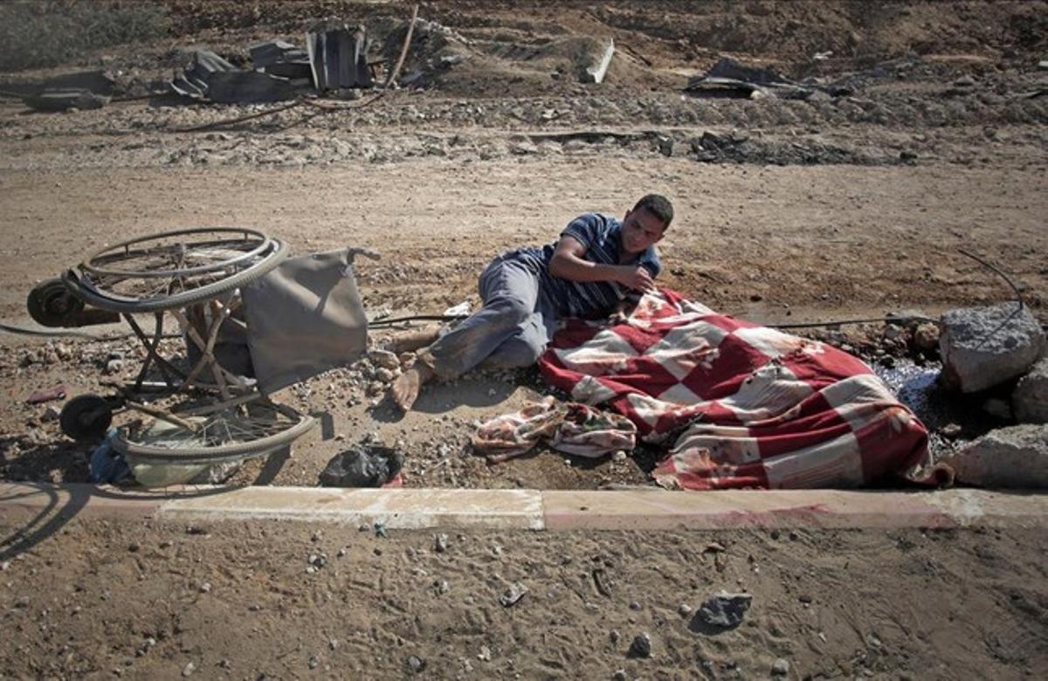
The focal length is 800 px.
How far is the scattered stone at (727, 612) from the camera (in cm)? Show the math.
Edge pixels: (697, 609), (748, 610)
Actual size ≈ 16.9 cm
Size in the image = √((748 - 697)² + (610 - 609)²) = 51 px
Depth = focal length × actual size / size in the image = 800 × 16.9 / 51 = 265.1 cm
